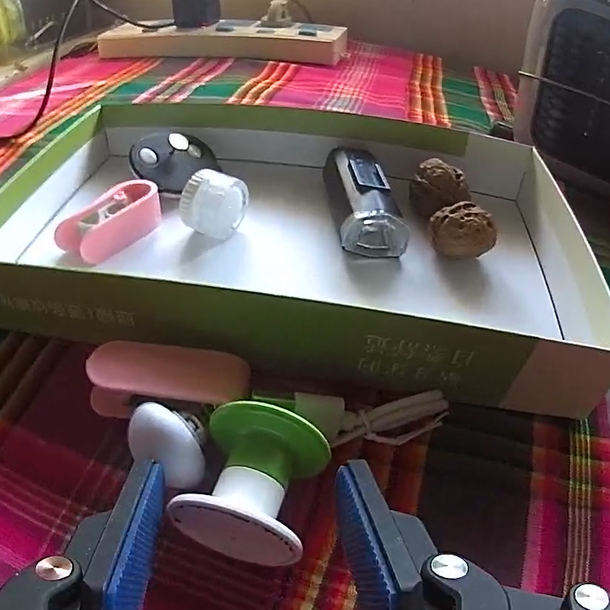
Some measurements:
After the wrist spins the camera half a turn around its viewing axis, where would the pink clip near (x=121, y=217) be relative to the white cap near (x=215, y=199): left or right?
Right.
If we keep only the pixel columns to the right of the pink clip's center, is the white cap near (x=215, y=199)'s center kept?
Yes.
